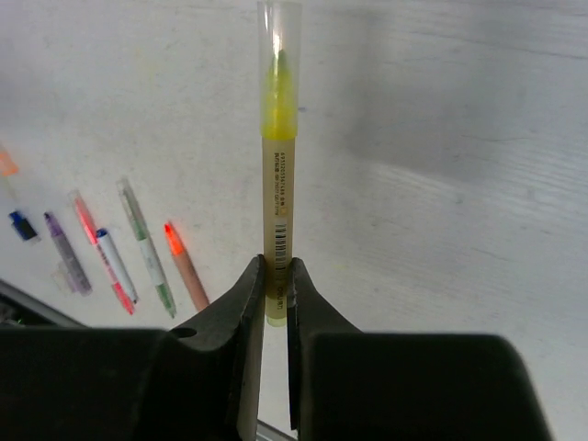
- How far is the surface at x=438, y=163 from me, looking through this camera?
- around 17.6 centimetres
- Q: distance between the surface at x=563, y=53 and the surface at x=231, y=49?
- around 15.1 centimetres
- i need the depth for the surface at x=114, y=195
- around 30.3 centimetres
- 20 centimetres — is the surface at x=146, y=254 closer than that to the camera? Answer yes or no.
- no
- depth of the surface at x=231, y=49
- around 19.3 centimetres
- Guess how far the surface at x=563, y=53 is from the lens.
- around 13.6 centimetres
